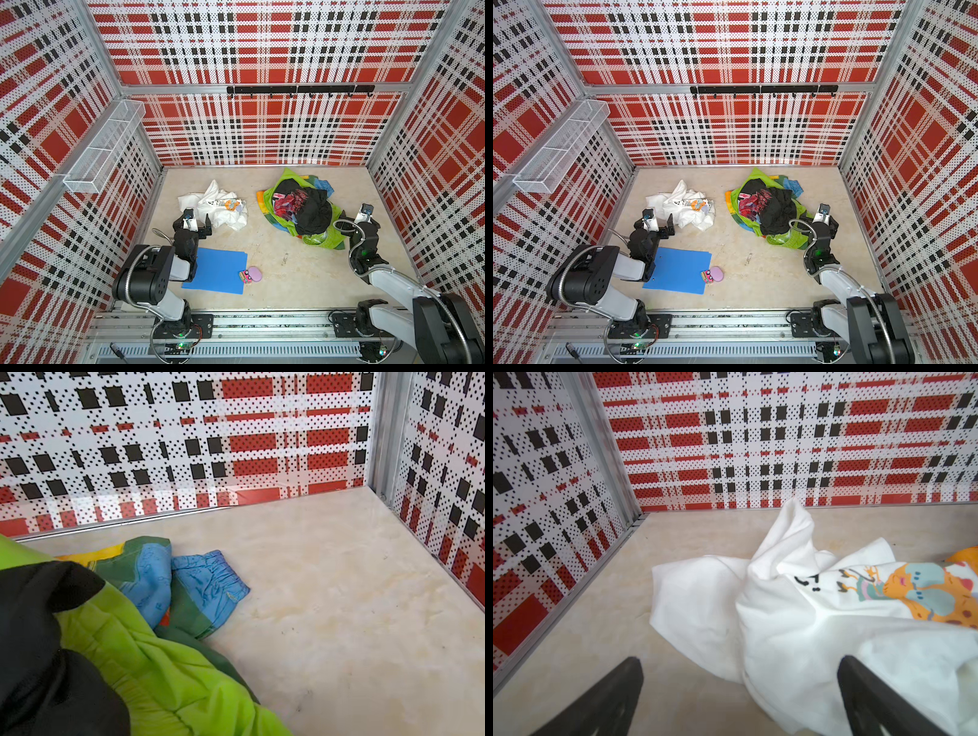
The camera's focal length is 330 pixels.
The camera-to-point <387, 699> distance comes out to 239 mm.
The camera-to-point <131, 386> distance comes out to 460 mm.
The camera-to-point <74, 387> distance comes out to 457 mm.
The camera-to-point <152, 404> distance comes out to 473 mm.
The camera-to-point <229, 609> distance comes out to 333 mm.
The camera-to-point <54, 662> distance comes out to 167 mm.
